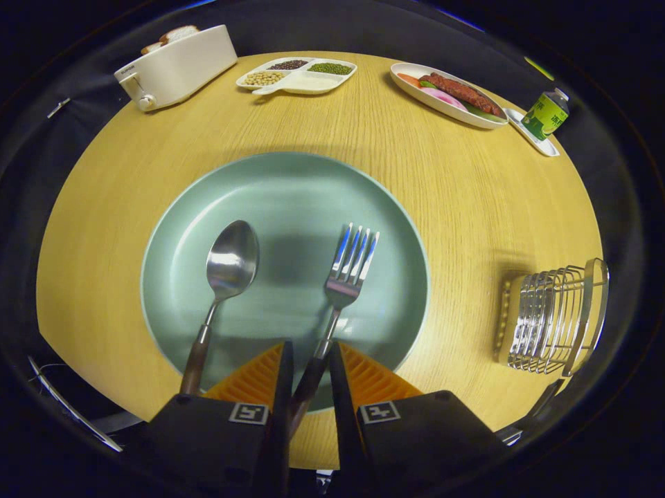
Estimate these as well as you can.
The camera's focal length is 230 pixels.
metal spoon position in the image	(230, 263)
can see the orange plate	No.
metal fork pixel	(345, 277)
